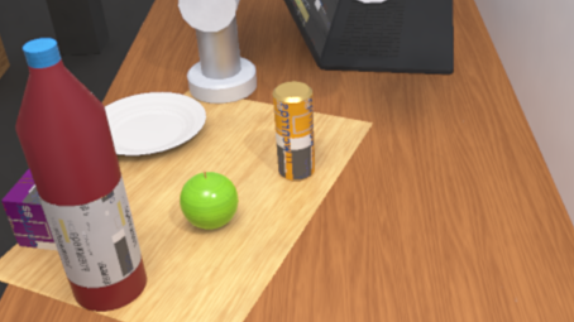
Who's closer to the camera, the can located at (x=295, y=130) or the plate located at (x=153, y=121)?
The can.

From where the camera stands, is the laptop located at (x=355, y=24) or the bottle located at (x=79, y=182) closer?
The bottle.

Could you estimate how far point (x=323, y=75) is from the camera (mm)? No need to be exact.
1235 mm.

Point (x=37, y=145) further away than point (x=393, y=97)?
No.

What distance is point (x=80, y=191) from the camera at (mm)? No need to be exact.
686 mm.

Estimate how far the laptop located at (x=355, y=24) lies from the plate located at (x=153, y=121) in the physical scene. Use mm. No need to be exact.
483 mm.

